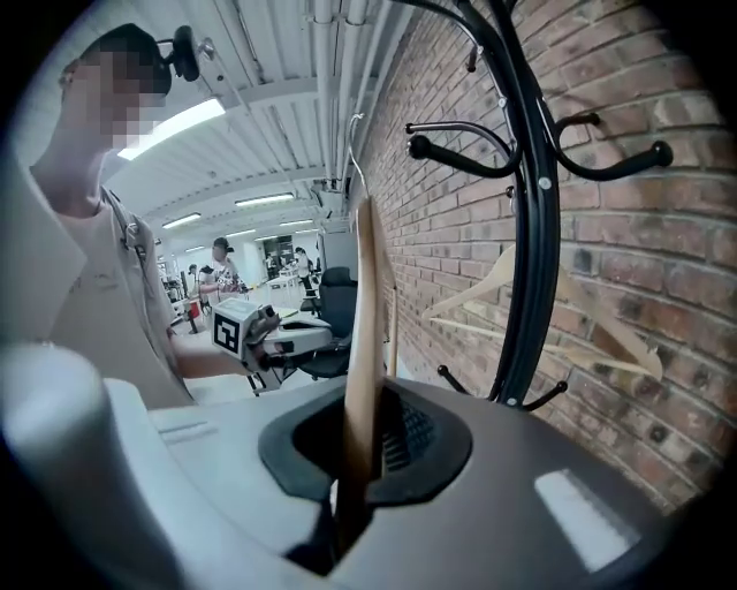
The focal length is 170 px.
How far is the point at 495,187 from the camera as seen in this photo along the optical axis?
345 mm

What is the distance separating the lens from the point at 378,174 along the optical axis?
4.172 feet

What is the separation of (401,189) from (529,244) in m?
0.95

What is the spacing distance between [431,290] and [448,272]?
0.543 ft

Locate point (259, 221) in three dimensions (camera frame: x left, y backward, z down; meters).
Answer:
(2.626, -3.544, -1.693)

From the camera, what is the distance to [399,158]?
2.792 ft

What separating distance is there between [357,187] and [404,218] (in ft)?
6.08

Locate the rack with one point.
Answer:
(541, 229)

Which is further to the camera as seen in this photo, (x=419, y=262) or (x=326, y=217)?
(x=326, y=217)

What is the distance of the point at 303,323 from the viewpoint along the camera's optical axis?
0.27 m

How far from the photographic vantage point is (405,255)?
3.337 feet

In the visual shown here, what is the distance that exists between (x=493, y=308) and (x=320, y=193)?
13.112 feet

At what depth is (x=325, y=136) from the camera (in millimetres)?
1338

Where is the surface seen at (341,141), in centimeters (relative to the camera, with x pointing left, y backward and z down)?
(30.6, -146.1, -158.5)

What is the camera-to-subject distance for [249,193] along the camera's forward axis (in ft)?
9.54

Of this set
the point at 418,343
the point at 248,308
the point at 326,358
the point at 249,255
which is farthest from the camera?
the point at 249,255

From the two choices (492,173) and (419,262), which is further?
(419,262)

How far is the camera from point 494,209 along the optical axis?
36.9 centimetres
